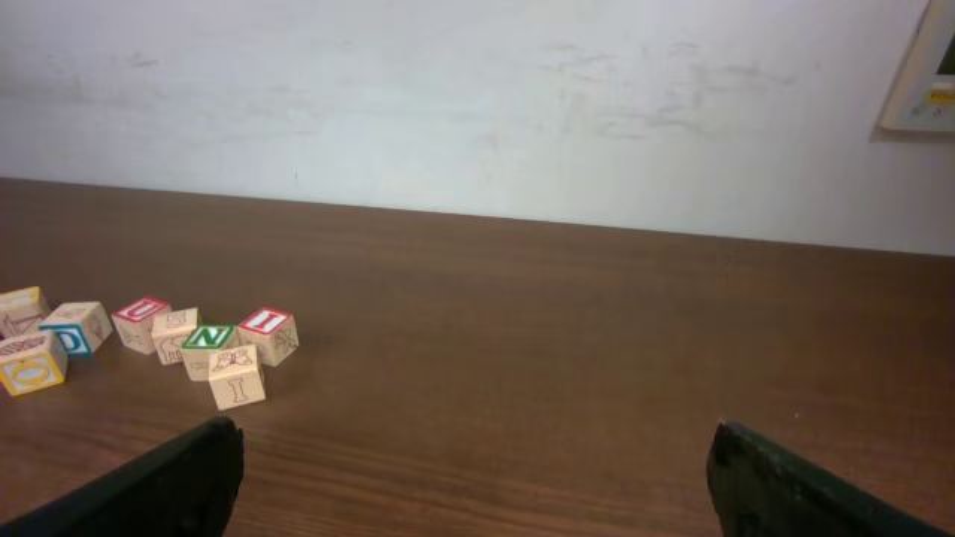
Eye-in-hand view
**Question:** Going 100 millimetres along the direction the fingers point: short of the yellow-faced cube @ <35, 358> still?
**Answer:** yes

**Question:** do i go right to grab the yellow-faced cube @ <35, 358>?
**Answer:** no

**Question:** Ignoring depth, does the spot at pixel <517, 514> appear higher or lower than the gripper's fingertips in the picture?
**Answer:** lower

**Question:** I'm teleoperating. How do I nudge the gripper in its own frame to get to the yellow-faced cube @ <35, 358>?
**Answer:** left by 307 millimetres, down by 126 millimetres, forward by 203 millimetres

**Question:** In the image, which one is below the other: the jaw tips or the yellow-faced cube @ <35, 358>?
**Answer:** the jaw tips

